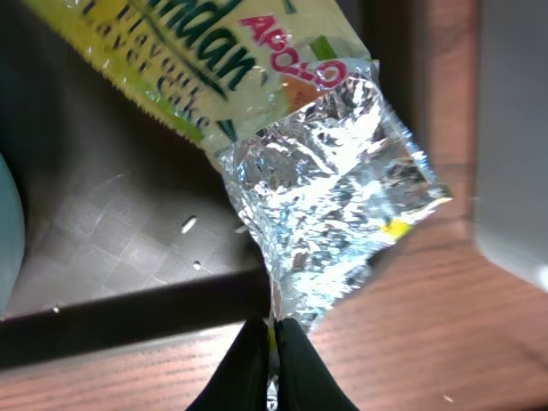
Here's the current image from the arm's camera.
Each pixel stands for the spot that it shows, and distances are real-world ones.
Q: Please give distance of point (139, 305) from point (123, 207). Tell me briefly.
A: They're about 0.037 m apart.
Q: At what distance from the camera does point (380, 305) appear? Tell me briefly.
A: Maybe 0.154 m.
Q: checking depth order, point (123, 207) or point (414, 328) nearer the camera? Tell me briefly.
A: Point (123, 207) is closest.
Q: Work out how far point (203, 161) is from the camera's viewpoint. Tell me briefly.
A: Close to 0.121 m.
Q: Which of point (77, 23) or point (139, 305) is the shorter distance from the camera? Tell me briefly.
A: Point (77, 23).
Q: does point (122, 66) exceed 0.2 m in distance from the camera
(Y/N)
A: N.
